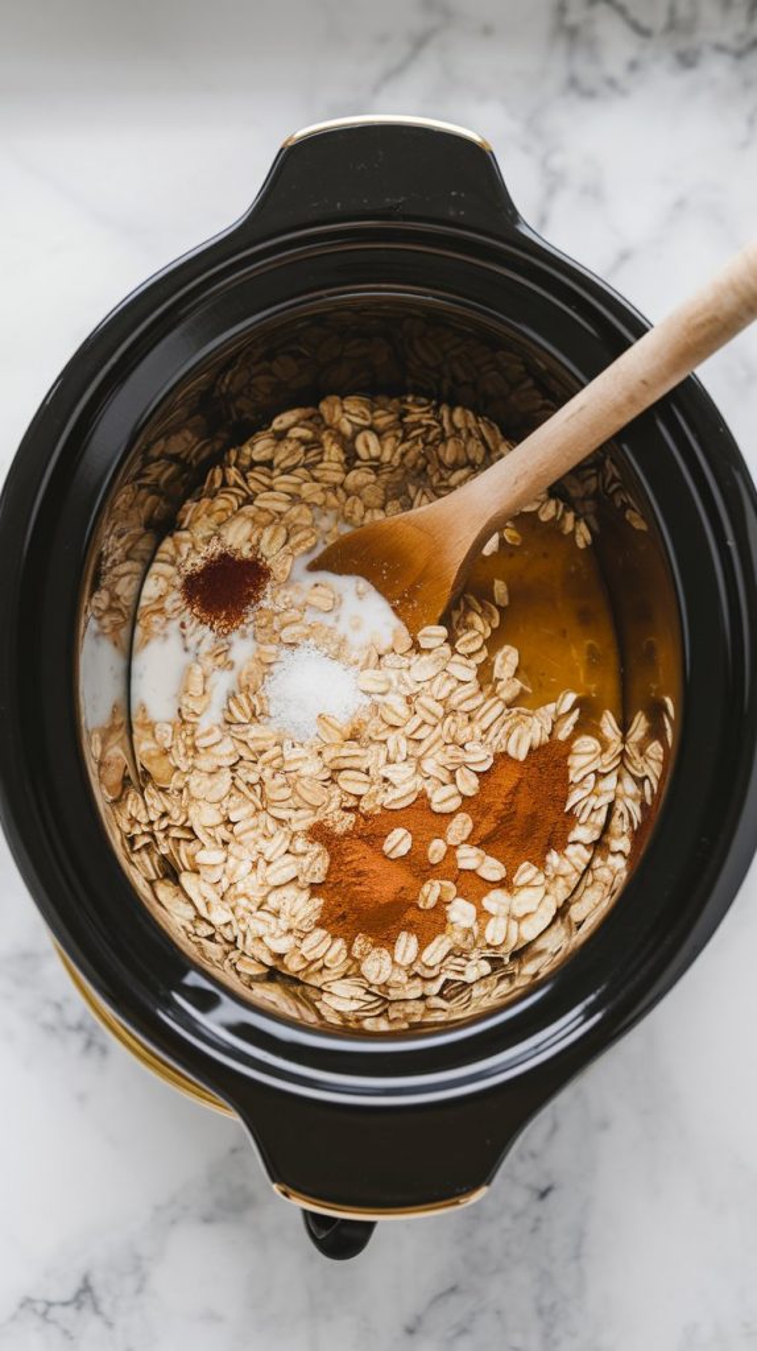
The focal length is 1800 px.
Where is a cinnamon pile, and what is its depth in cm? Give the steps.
Location: (397, 881)
Edge pixels: (318, 918), (567, 781)
Size in the image = sqrt((567 - 318)^2 + (918 - 781)^2) = 284 px
Physical size: about 10.3 cm
Distance = focal length * physical size / size in the image = 1800 * 10.3 / 284 = 65.3 cm
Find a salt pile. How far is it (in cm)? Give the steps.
Location: (310, 690)
Edge pixels: (268, 698), (356, 682)
Size in the image = sqrt((356 - 268)^2 + (698 - 682)^2) = 89 px
Physical size: about 3.4 cm
Distance = focal length * physical size / size in the image = 1800 * 3.4 / 89 = 68.8 cm
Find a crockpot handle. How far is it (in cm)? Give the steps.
Location: (384, 1152)
Edge pixels: (265, 1166), (562, 1085)
Size in the image = sqrt((562 - 265)^2 + (1166 - 1085)^2) = 308 px
Physical size: about 10.0 cm
Distance = focal length * physical size / size in the image = 1800 * 10.0 / 308 = 58.4 cm
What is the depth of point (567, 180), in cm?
71.5
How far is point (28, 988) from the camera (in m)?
0.70
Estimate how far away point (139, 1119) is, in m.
0.70
